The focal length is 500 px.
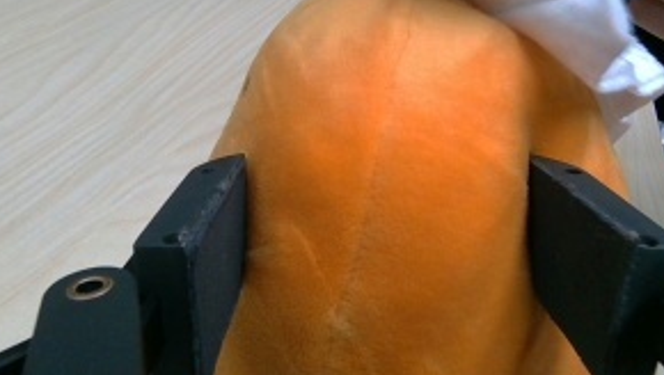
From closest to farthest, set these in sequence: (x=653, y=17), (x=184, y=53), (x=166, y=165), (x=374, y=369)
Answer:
(x=374, y=369)
(x=653, y=17)
(x=166, y=165)
(x=184, y=53)

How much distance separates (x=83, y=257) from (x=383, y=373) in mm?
168

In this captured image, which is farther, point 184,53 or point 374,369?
point 184,53

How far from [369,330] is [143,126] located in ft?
0.753

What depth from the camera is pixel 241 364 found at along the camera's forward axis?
0.087m

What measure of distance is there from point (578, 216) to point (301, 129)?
0.153 ft

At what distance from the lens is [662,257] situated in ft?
0.213

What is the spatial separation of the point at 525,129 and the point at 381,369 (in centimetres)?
4.9

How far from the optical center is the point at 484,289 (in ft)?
0.267

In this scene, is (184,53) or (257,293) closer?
(257,293)

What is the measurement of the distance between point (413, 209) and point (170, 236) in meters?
0.037

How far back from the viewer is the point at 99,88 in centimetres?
29.5

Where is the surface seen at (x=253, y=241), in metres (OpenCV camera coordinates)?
(-0.014, 0.010, 0.090)

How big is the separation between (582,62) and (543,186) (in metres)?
0.030

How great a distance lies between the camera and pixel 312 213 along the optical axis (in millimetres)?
83

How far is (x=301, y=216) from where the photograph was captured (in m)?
0.084

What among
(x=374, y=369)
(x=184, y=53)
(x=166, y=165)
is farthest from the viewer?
(x=184, y=53)

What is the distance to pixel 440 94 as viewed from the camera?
0.272ft

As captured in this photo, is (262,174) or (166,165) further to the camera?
(166,165)

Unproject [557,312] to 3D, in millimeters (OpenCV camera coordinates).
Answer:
(37, 20, 82)

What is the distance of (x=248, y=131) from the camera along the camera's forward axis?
0.095 metres

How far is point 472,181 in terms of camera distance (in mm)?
82

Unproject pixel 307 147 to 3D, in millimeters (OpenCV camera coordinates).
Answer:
(-4, -7, 84)
